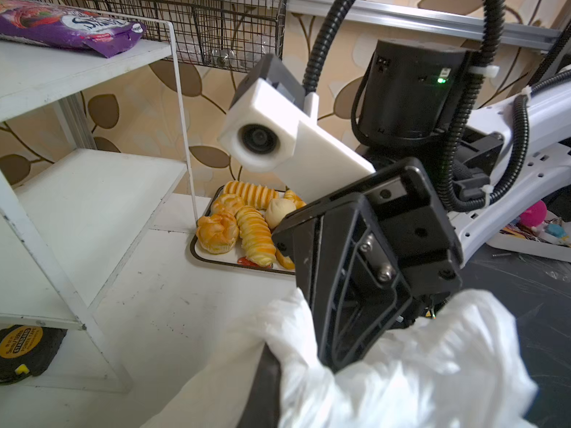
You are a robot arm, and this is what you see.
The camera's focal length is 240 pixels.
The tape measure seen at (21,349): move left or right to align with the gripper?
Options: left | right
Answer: right
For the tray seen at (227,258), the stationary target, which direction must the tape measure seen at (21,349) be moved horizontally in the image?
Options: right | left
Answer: right
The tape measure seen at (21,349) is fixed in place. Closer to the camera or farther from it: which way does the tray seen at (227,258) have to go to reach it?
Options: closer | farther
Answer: closer
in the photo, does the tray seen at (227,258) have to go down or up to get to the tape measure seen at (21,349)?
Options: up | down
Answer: down
